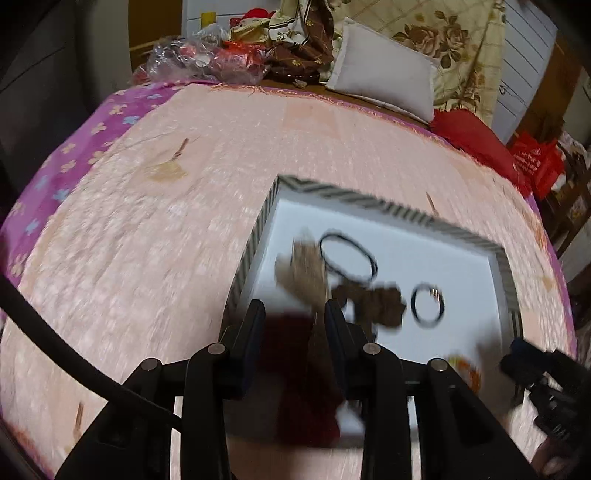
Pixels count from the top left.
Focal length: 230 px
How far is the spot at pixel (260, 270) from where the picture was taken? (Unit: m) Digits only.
0.198
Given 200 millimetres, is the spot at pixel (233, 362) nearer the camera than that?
Yes
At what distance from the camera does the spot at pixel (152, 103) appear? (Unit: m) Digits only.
0.367
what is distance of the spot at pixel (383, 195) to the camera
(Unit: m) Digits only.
0.289
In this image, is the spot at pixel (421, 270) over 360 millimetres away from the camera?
No
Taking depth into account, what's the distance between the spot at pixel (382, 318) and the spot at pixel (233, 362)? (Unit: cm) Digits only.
13.5
